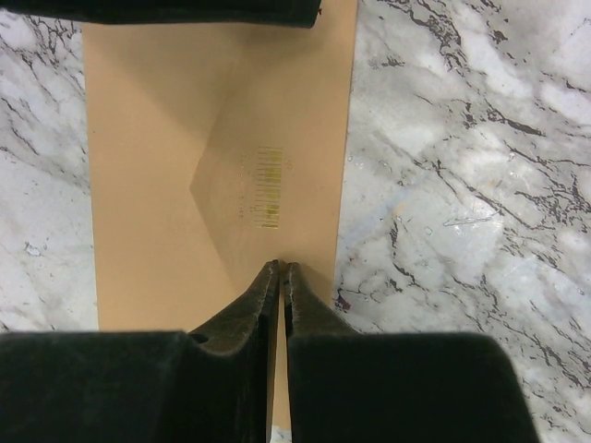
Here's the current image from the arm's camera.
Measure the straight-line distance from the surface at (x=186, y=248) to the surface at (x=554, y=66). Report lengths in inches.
6 inches
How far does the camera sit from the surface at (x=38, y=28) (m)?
0.15 metres
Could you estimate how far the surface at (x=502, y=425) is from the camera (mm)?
29 millimetres
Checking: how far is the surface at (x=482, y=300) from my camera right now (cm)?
14 centimetres
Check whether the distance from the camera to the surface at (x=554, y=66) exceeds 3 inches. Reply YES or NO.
YES
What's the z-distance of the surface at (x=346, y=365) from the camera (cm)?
3 centimetres
